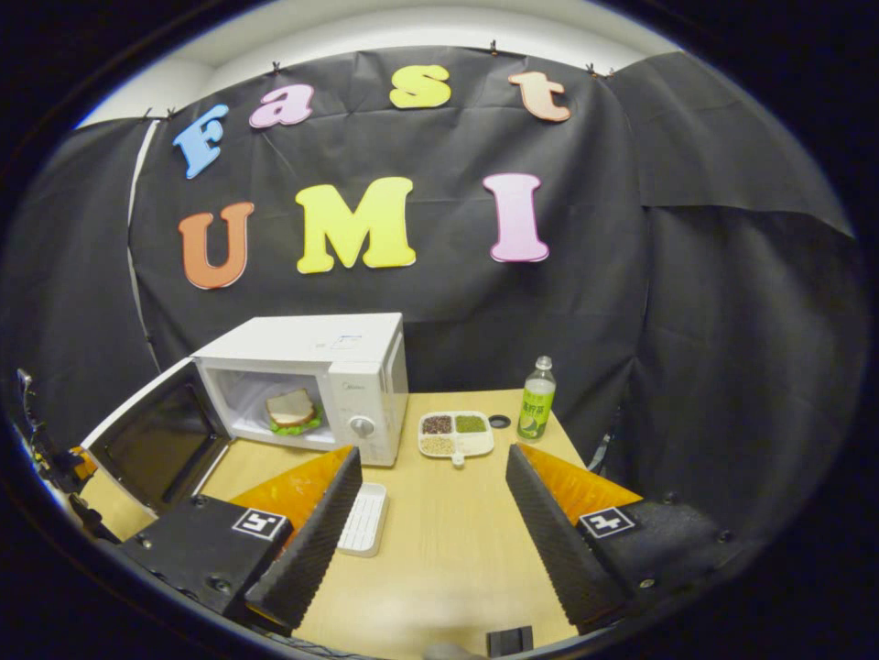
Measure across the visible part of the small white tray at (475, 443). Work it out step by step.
Real size: about 16.2 cm
Edges: (417, 434), (493, 434)
Size in the image = 493 - 417 = 76 px
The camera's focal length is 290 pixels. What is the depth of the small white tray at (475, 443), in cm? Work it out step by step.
Depth = focal length * real size / size in the image = 290 * 16.2 / 76 = 61.8 cm
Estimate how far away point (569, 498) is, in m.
0.08
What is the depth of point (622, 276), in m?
0.74
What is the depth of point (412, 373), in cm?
93.4
